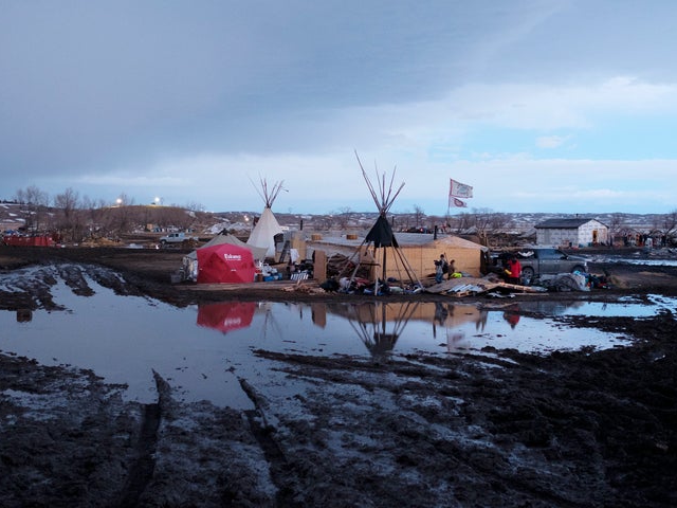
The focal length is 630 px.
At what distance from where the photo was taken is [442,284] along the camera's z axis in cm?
2332

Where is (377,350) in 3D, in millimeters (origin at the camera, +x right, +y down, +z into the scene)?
(749, 1879, 12294)

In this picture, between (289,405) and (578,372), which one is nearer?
(289,405)

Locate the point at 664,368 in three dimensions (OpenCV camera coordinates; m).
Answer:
(5.39, 1.90, 10.44)

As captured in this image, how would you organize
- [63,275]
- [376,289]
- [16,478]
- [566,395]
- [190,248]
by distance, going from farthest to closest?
[190,248] > [63,275] > [376,289] > [566,395] > [16,478]

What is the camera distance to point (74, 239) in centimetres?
6678

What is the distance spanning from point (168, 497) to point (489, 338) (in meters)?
9.80

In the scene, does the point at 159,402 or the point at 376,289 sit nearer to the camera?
the point at 159,402

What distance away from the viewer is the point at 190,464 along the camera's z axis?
6.09 metres

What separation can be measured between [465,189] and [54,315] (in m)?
22.2

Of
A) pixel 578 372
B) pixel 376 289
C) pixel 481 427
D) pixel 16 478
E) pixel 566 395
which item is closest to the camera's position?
pixel 16 478

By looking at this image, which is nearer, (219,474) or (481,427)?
(219,474)

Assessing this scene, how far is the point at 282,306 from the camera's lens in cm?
1921

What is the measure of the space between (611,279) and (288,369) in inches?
776

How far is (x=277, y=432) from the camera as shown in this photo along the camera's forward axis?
7.15 metres

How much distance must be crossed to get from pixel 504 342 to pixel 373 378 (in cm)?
450

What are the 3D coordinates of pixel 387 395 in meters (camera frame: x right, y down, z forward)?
(0.69, 1.98, 8.87)

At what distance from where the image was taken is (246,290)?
23183mm

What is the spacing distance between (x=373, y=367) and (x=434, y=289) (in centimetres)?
1267

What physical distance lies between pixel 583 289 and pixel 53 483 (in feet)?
73.5

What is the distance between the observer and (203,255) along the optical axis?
82.2 ft

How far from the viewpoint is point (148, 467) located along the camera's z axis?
6.01 metres

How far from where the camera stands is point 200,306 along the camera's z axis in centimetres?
1887
